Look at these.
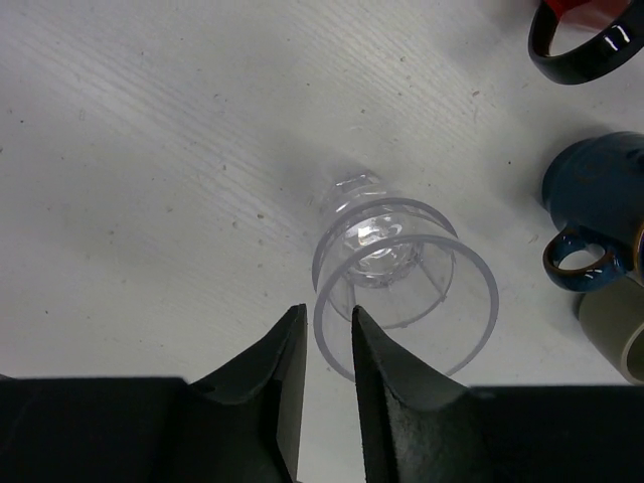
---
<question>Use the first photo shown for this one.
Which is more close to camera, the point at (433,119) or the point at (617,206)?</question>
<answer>The point at (617,206)</answer>
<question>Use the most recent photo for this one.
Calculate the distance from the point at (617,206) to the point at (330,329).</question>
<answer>17.2 cm</answer>
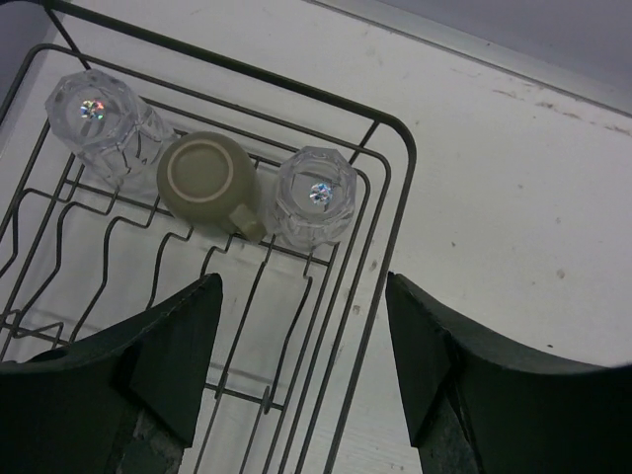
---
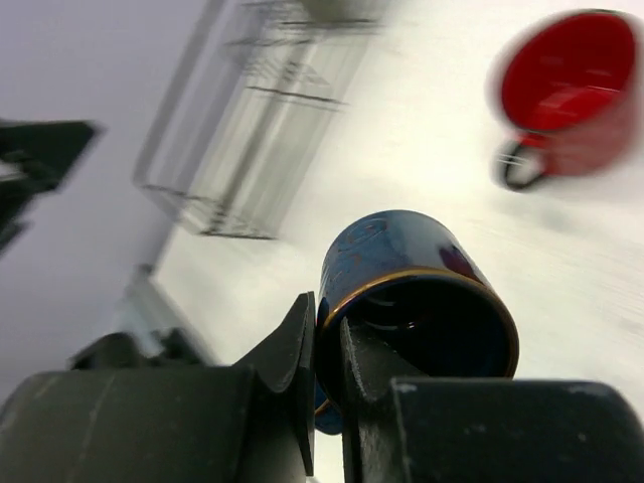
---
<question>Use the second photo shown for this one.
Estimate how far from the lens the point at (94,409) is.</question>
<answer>6.6 cm</answer>
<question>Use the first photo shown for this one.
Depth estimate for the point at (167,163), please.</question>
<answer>20.6 cm</answer>
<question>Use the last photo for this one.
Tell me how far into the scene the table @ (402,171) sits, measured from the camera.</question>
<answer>43.0 cm</answer>
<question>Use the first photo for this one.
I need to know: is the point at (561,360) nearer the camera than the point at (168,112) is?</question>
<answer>No</answer>
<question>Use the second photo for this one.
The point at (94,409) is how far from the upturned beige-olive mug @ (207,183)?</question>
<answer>18.0 cm</answer>
